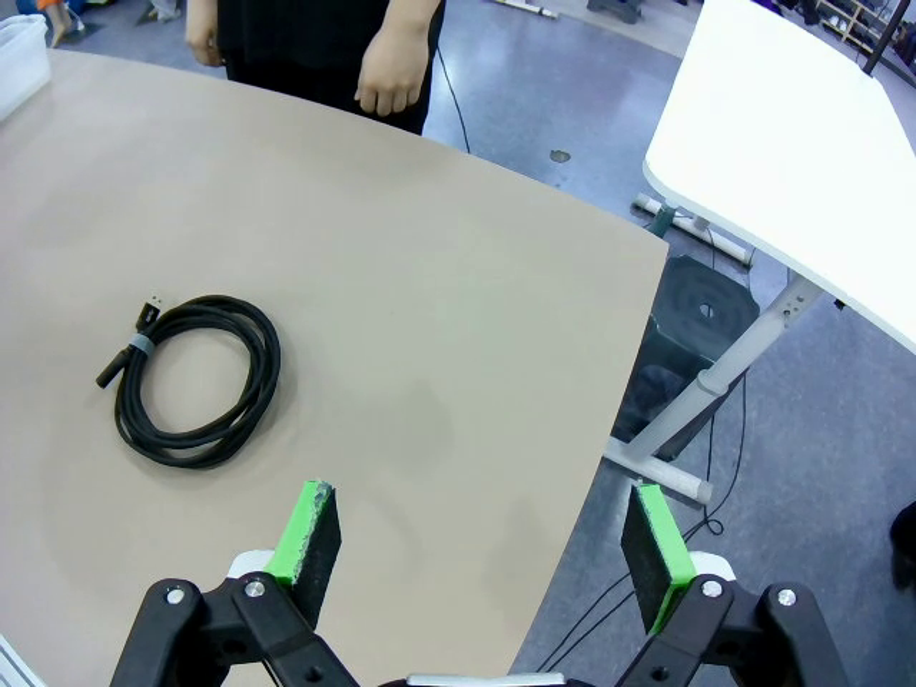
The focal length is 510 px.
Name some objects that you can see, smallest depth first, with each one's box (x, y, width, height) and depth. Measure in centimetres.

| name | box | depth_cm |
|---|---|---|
| coiled black cable | [96, 295, 185, 174] | 32.6 |
| white table | [0, 53, 667, 634] | 39.4 |
| white table | [605, 0, 311, 502] | 63.8 |
| dark plastic stool | [611, 256, 149, 203] | 104.8 |

